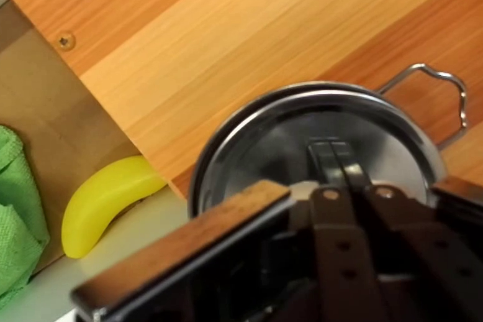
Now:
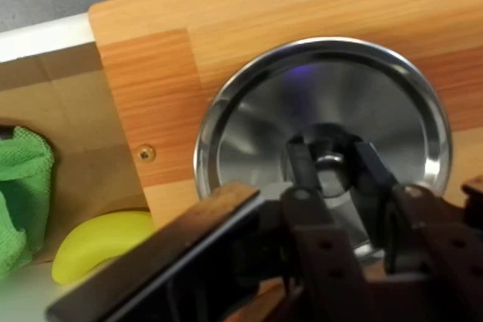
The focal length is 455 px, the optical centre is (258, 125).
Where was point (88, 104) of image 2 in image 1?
[29, 73]
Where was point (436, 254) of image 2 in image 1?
on the gripper
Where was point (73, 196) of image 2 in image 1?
[57, 175]
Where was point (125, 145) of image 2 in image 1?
[82, 100]
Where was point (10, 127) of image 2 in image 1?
out of view
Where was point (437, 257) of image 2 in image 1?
on the gripper
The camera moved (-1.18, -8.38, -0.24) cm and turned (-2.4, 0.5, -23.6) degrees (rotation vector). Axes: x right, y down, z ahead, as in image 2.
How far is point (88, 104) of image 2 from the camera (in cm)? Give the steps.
Match in image 1: (29, 73)
Lens distortion: small
Corrected for the turn = (29, 73) rotated by (2.4, -0.5, 23.6) degrees = (66, -36)
Parallax in y = -36 - 104 = -140 px
Pixels from centre = -36 - 125 = -161 px
Depth = (focal length * move down - pixels from centre * move ahead) / parallax = (455 * (-8.38) - (-161) * (-0.24)) / (-140) = (-3812.9 - 38.64) / (-140) = -3851.54 / (-140) = 27.5 cm
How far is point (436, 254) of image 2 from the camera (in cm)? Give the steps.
Match in image 1: it moves with the camera, so can't triangulate
Depth ≈ 9.3 cm
